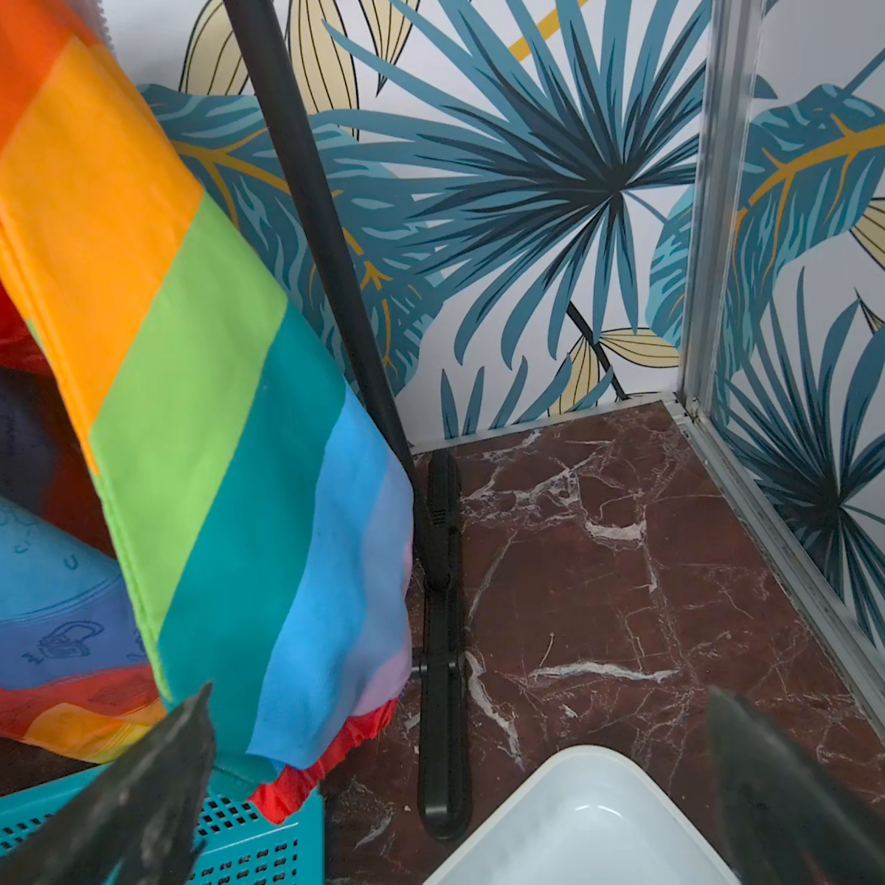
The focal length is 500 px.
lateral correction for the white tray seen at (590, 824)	9.8 cm to the right
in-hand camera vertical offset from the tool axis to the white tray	32.4 cm down
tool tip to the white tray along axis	15.1 cm
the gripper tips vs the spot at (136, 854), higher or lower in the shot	higher
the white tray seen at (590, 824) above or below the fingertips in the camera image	below
